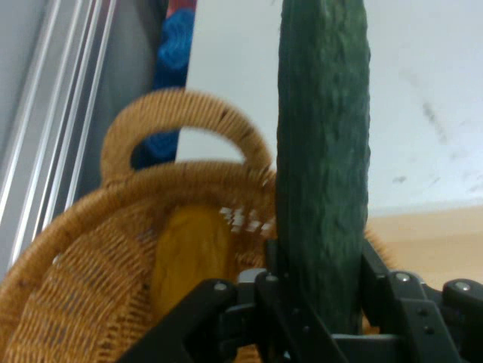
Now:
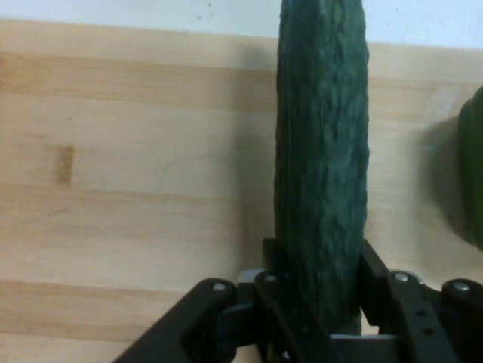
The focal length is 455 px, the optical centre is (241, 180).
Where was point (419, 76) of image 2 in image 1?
out of view
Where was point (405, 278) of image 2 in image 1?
on the gripper
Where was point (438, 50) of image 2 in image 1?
out of view
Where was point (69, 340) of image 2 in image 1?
out of view
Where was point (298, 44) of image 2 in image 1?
moved
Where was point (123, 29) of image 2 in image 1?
[432, 211]
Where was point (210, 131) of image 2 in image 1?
out of view
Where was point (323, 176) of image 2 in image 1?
moved
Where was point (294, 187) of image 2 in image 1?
moved
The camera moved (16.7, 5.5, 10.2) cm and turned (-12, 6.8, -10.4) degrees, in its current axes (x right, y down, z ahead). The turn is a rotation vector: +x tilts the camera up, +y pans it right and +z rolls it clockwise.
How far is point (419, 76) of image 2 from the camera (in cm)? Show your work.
Same point in image 1: out of view, so can't triangulate
Estimated depth ≈ 25.1 cm
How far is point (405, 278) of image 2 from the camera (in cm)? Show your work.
Same point in image 1: it moves with the camera, so can't triangulate
Estimated depth ≈ 13.4 cm
